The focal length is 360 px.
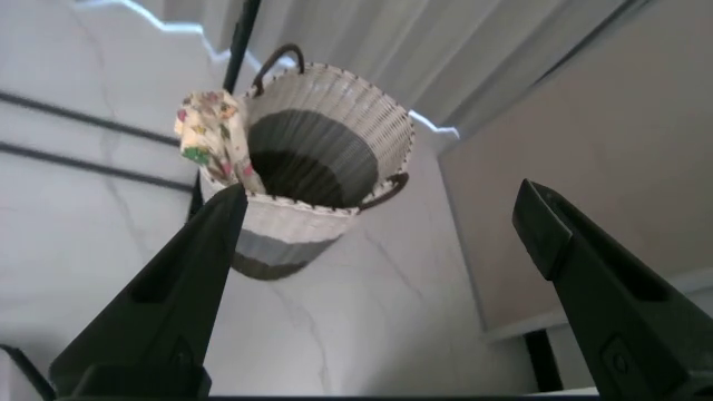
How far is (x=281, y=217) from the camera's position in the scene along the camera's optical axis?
627mm

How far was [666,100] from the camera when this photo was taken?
964 millimetres

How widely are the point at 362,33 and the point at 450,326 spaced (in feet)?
3.522

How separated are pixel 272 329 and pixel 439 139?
1.128 metres

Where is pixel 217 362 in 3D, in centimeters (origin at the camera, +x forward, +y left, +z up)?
(82.4, 31.8, -37.7)

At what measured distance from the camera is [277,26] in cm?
123.8

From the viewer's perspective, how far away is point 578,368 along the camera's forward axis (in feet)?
3.658

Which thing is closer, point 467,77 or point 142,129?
point 142,129

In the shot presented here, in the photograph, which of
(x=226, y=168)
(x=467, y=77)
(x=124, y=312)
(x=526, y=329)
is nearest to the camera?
(x=124, y=312)

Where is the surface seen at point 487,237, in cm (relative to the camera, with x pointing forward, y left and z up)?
(131.2, -48.2, -13.9)

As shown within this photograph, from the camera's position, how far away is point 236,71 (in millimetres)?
727

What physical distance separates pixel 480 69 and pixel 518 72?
0.563 feet

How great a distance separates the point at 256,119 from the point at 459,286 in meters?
0.918

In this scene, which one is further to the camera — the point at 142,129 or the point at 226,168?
the point at 142,129

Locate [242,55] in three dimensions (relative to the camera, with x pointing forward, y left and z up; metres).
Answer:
(0.694, 0.219, 0.280)

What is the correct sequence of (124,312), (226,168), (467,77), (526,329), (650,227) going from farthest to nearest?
(467,77) > (526,329) > (650,227) > (226,168) > (124,312)

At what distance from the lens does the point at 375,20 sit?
1.269 m

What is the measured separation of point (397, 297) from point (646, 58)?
3.349 ft

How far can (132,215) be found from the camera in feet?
2.917

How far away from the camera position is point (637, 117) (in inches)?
39.85

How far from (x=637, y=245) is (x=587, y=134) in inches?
14.71

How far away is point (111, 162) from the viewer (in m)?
0.925
